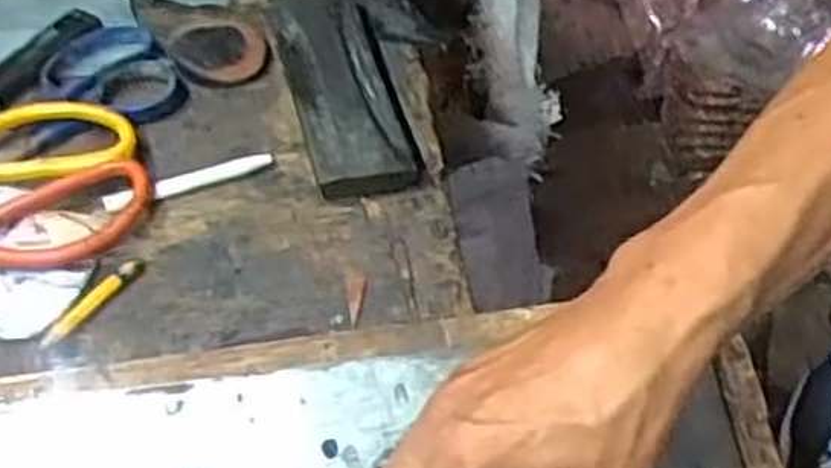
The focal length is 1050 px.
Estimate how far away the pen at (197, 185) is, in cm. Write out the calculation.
Edge pixels: (104, 206), (275, 159)
Physical span across the line of sight ≈ 9.1 cm
Span in the image = √((275 - 104)² + (206 - 159)²) = 177 px
Distance from the camera = focal length × physical span / span in the image = 1050 × 9.1 / 177 = 54.0 cm
